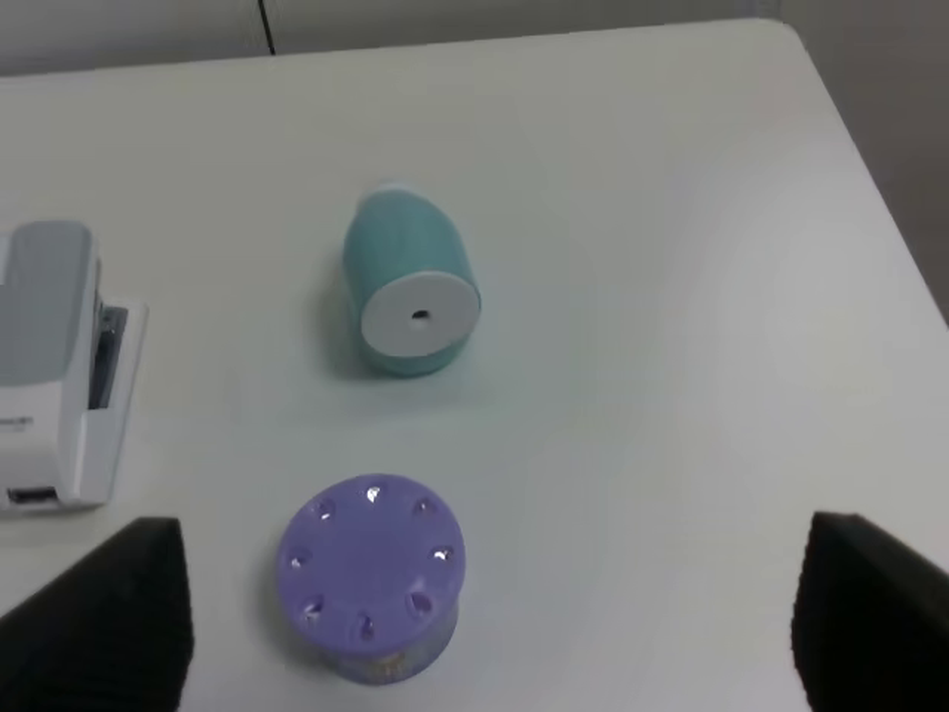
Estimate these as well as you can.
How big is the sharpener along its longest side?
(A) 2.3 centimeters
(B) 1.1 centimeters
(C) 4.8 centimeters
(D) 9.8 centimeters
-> D
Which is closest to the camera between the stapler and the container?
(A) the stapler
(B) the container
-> B
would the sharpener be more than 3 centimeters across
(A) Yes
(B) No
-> A
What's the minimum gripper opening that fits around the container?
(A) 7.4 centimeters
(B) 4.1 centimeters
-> A
